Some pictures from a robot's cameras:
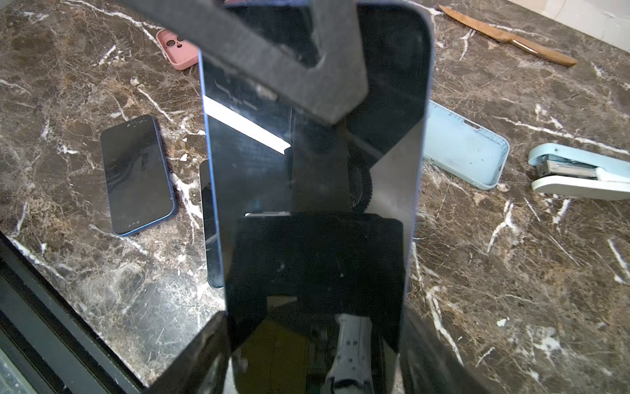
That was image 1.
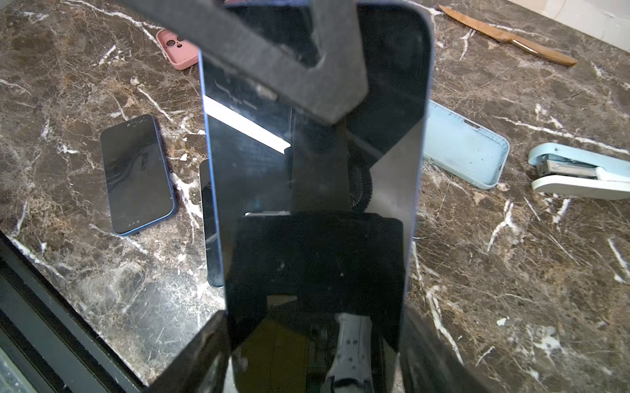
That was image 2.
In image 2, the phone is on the left.
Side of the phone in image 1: left.
